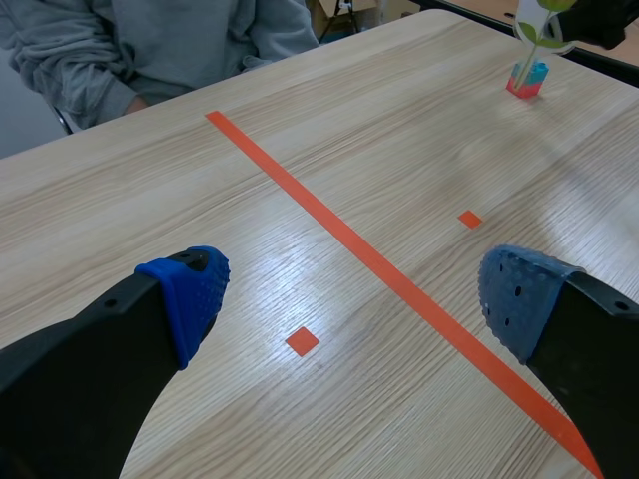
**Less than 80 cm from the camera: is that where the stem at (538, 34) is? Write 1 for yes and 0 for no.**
1

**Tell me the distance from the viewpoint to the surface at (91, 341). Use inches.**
~2.8 in.

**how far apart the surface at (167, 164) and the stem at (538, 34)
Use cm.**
~49.3 cm.

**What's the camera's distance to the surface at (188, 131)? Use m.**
~0.486 m.

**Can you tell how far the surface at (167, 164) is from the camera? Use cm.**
~44.6 cm.

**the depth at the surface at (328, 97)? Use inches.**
~21.4 in.

